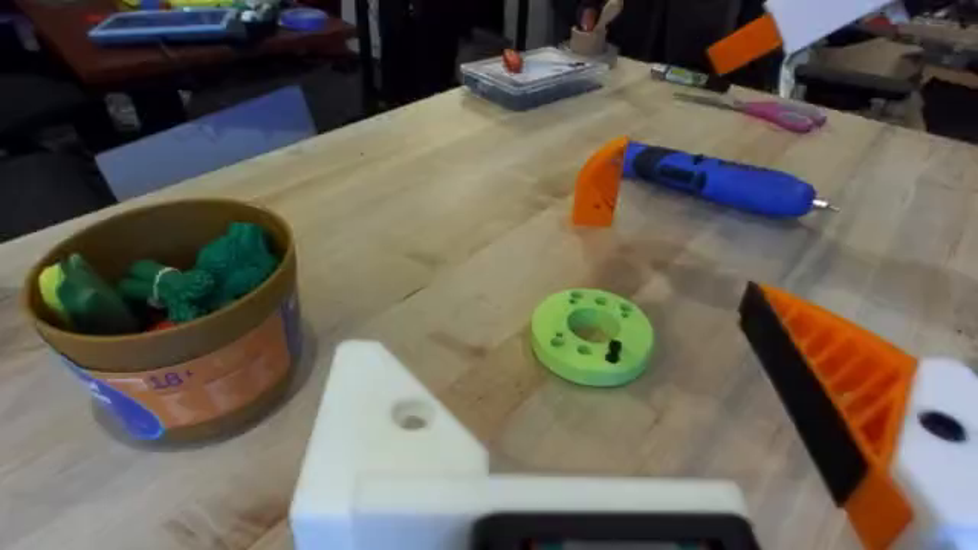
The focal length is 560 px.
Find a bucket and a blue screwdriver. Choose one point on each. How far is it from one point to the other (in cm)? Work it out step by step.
Bucket: pixel (185, 381), depth ~ 29.4 cm
Blue screwdriver: pixel (766, 191), depth ~ 55.3 cm
Gap across the image ~ 46.1 cm
Depth gap = 55.3 - 29.4 = 25.9 cm
Distance = sqrt(gap across the image**2 + depth gap**2) = sqrt(46.1**2 + 25.9**2) = 52.9 cm
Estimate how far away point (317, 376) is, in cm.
38.2
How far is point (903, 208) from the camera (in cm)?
60.4
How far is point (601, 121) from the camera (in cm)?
77.3
